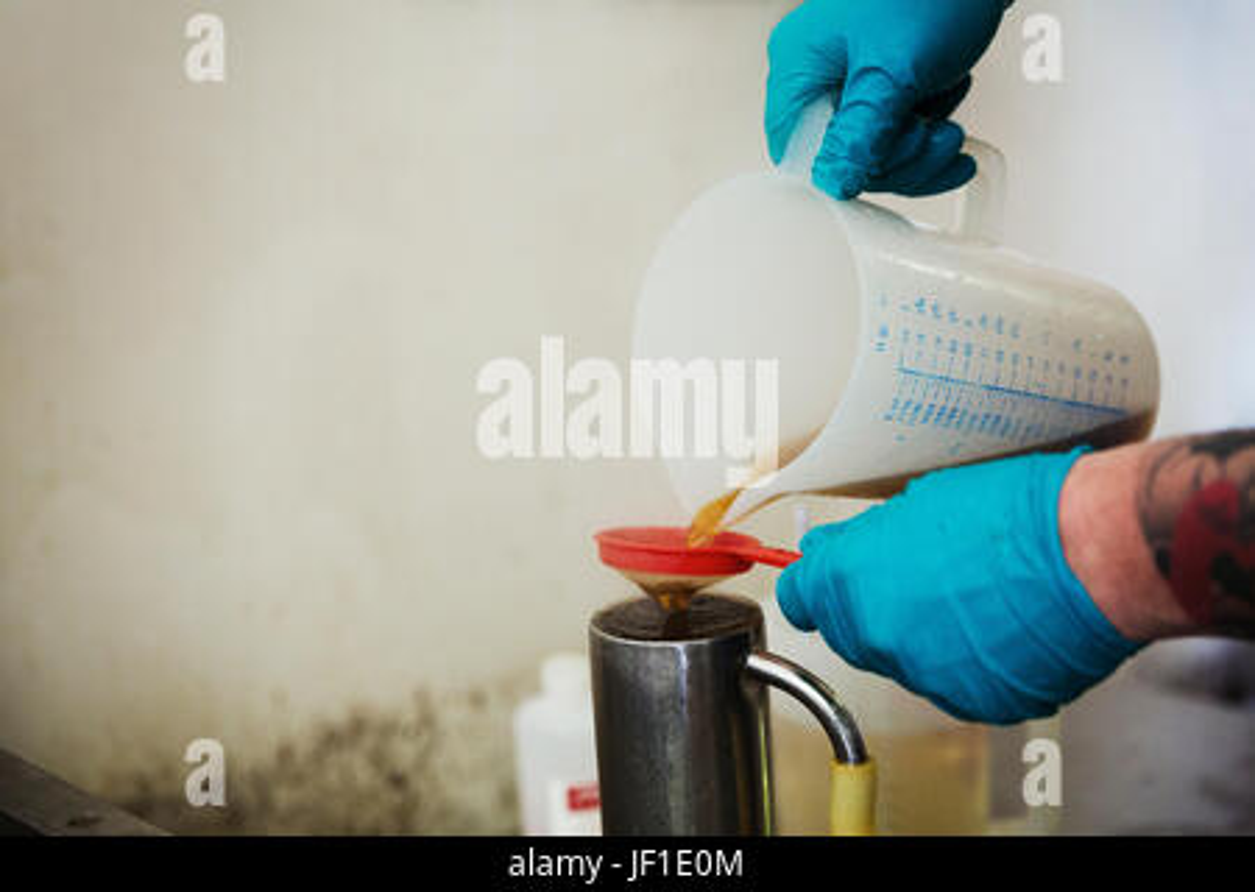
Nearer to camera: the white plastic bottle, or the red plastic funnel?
From the camera's viewpoint, the closer of the white plastic bottle and the red plastic funnel is the red plastic funnel.

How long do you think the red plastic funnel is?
End to end, the red plastic funnel spans about 3.8 inches.

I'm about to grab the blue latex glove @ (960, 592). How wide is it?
The real width of the blue latex glove @ (960, 592) is roughly 4.1 inches.

